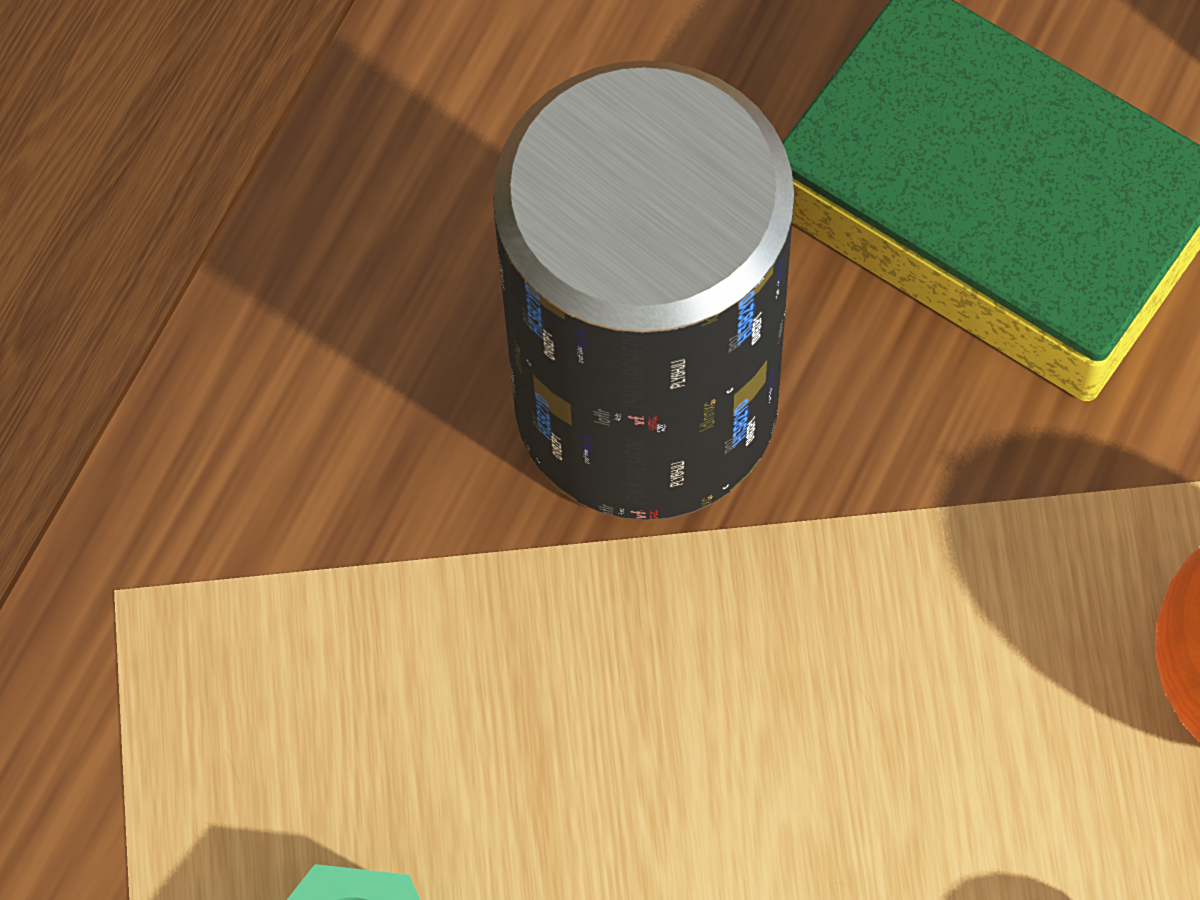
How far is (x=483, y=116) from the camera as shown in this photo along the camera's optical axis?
889mm

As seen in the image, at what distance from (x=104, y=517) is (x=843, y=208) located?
0.653 feet

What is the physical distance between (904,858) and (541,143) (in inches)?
7.69

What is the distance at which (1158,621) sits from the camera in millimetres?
802

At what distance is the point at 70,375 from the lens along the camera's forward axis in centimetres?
183.3

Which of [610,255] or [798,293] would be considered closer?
[610,255]

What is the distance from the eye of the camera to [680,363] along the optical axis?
29.72 inches

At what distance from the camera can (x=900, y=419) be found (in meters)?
0.855

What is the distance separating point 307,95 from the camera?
0.893 metres

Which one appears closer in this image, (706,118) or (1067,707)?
(706,118)

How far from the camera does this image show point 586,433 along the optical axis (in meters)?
0.798

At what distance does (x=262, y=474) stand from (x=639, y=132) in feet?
0.518

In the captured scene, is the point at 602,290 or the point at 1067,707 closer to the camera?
the point at 602,290

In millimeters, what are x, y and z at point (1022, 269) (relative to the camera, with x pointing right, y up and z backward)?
(103, 44, -835)

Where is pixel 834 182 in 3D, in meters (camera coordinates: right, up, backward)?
(0.058, 0.066, -0.845)

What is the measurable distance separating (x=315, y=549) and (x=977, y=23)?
21.3 cm

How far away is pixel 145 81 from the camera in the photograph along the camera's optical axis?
6.233 feet
